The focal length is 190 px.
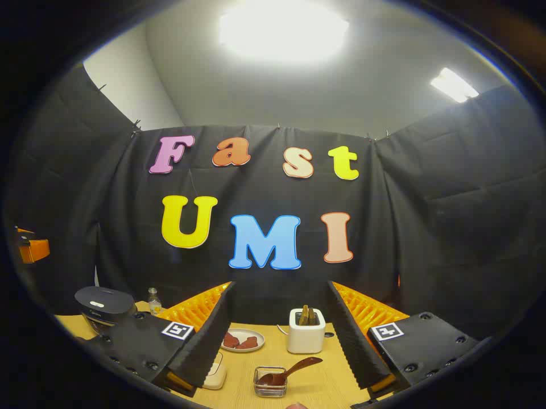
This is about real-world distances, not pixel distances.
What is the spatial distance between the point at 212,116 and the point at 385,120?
287.8cm

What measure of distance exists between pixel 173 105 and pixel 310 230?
318.6 centimetres

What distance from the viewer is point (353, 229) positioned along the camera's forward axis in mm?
958

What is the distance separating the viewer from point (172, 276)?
813 mm

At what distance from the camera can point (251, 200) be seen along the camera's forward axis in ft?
3.278

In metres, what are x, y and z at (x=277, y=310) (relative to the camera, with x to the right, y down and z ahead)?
(0.014, 0.630, 0.800)

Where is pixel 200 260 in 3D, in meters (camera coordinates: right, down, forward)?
(-0.389, 0.333, 0.866)

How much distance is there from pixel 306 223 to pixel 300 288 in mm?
400

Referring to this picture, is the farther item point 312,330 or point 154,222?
point 154,222

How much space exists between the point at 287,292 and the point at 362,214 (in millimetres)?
668

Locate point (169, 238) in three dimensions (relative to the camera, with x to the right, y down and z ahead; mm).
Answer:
(-570, 209, 865)

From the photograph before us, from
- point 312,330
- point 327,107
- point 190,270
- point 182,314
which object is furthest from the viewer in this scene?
point 327,107

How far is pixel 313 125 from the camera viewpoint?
2.697 metres

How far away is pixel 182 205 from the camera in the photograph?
93.6 cm

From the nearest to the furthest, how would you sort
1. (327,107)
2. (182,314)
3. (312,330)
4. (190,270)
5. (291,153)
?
(182,314)
(312,330)
(190,270)
(291,153)
(327,107)

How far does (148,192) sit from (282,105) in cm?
230.6

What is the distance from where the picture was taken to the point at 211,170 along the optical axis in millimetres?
1046

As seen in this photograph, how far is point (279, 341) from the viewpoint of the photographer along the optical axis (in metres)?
0.553

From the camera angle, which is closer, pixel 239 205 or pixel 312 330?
pixel 312 330

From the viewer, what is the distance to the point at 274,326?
714mm

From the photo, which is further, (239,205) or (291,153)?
(291,153)

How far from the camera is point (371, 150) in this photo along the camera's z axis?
1167mm

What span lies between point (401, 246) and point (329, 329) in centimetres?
60.0
